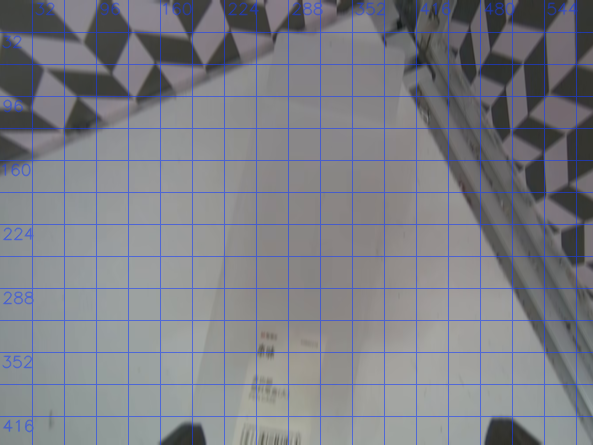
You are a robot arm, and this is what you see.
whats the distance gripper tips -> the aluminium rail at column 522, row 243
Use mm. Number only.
219
